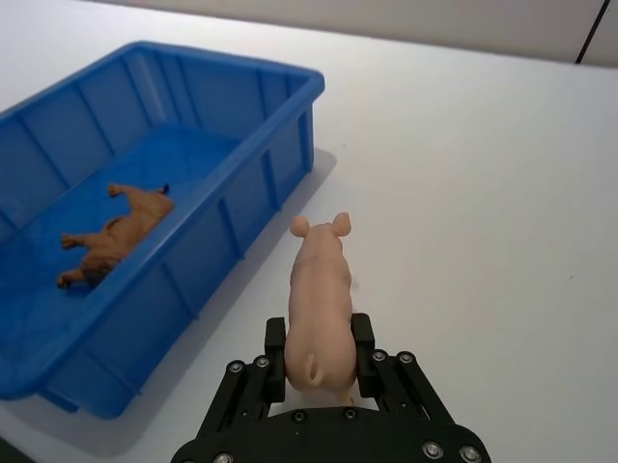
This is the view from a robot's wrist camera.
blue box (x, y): (240, 72)
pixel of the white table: (502, 193)
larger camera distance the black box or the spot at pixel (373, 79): not visible
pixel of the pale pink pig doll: (320, 299)
